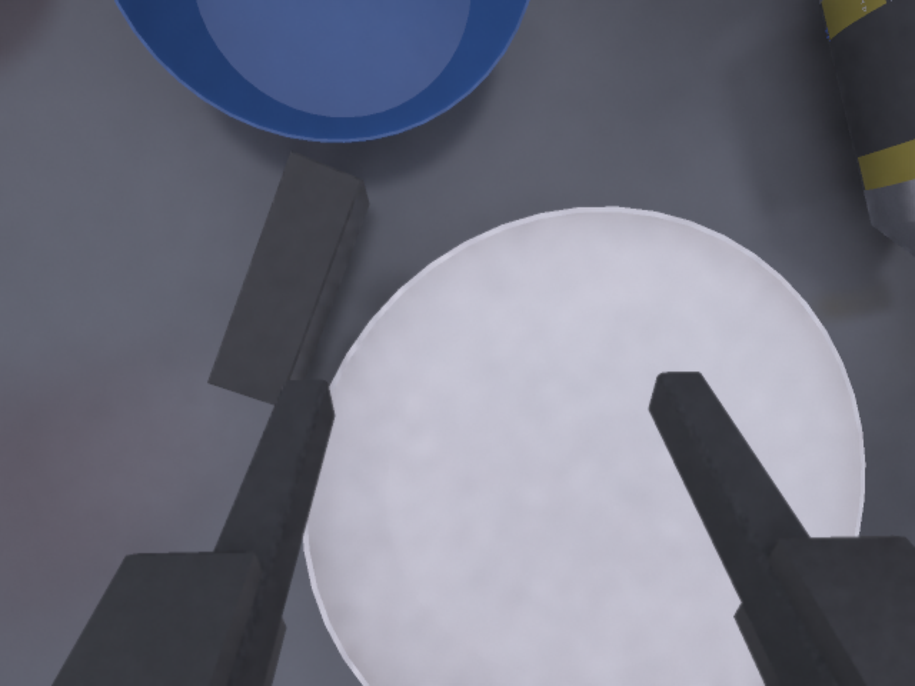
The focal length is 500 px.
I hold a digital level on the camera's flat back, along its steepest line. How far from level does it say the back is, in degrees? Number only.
8
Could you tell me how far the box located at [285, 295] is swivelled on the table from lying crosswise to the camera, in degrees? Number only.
69
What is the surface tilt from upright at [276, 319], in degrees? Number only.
90
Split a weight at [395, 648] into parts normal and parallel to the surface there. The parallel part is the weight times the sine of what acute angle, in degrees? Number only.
24
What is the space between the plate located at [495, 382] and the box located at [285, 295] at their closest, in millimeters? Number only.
11
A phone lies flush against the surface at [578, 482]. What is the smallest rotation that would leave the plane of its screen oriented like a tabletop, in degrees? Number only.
0
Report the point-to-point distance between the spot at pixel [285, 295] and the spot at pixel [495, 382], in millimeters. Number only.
92
